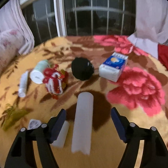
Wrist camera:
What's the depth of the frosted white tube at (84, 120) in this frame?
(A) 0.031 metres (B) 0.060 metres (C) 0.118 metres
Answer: C
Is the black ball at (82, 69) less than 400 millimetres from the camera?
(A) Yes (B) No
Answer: A
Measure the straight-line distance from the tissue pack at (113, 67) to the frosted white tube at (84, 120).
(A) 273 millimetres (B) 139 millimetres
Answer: B
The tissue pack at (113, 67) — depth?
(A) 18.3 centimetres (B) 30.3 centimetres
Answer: A
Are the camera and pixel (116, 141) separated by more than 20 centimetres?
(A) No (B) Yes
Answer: A
